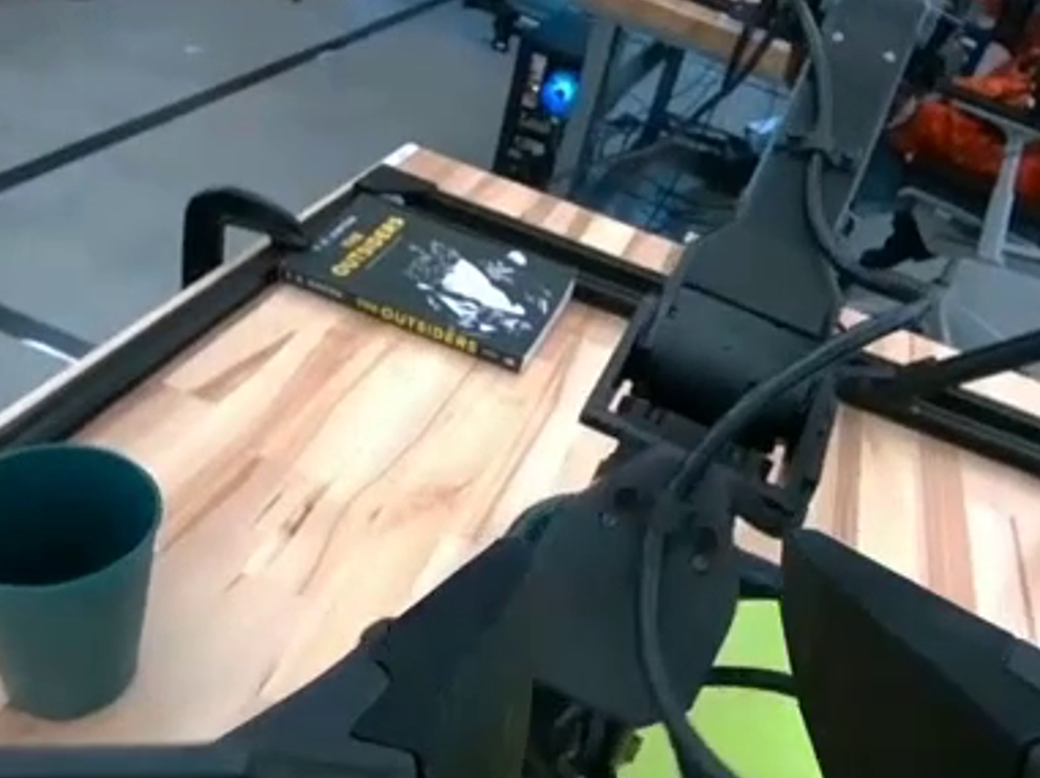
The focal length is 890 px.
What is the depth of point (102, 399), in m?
0.545
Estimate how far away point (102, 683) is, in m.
0.391
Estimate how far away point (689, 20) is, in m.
1.830
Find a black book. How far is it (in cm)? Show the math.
Location: (435, 277)
Edge pixels: (320, 236), (553, 323)
Span in pixels = sqrt((553 - 320)^2 + (323 - 236)^2) = 249 px
True span: about 21.0 cm
Distance = focal length * true span / span in pixels = 890 * 21.0 / 249 = 75.1 cm
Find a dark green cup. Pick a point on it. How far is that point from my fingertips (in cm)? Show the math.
Where the fingertips would meet: pixel (655, 573), depth: about 11.0 cm
Dark green cup: pixel (47, 517), depth: about 38.8 cm
Ahead = object depth - fingertip depth = 38.8 - 11.0 = 27.8 cm
Right of the fingertips: about -24.3 cm
Down from the fingertips: about 2.5 cm
Straight-line distance = sqrt(ahead^2 + right^2 + down^2) = sqrt(27.8^2 + (-24.3)^2 + 2.5^2) = 37.0 cm
